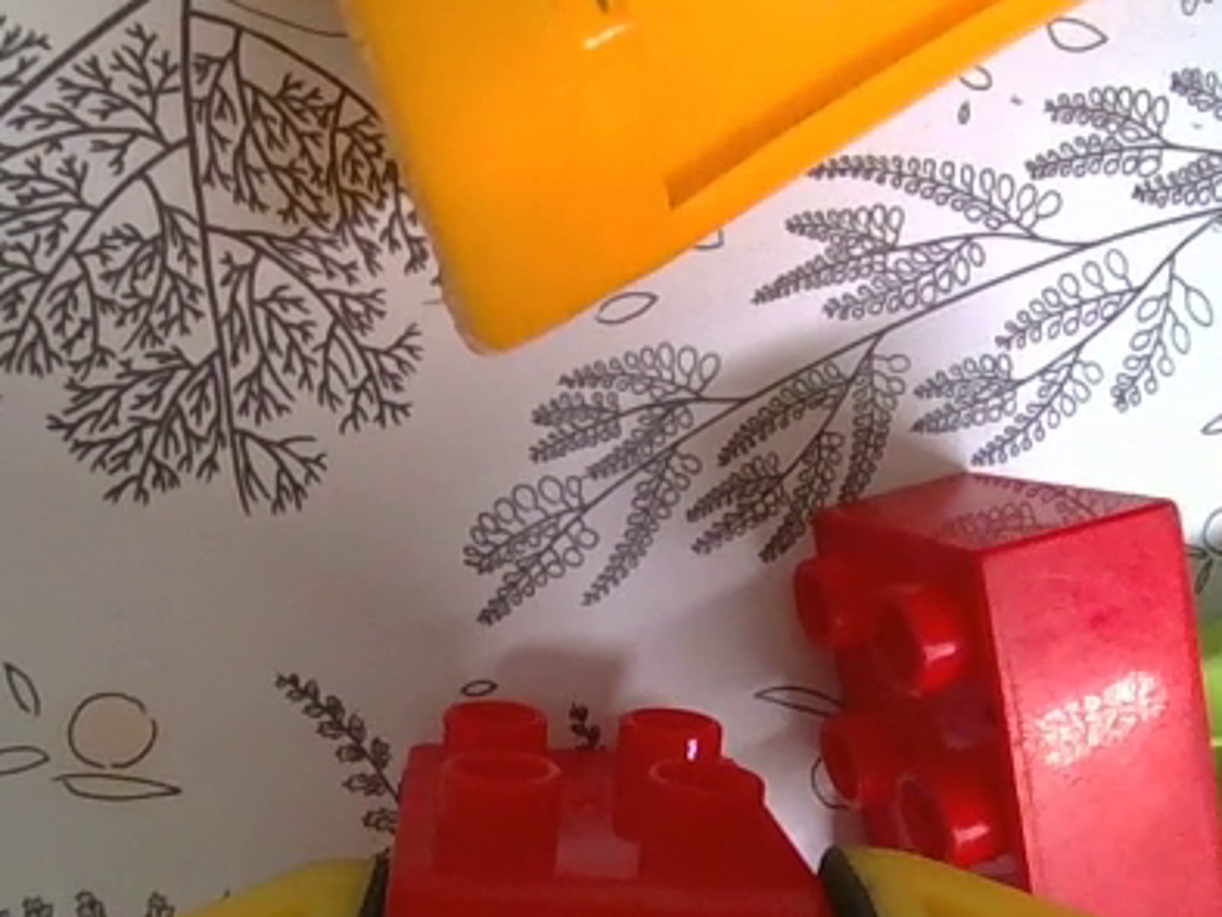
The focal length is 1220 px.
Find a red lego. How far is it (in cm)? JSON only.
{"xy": [1005, 626], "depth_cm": 9.5}
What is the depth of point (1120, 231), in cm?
13.1
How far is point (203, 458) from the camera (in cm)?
11.0
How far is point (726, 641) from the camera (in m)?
0.123
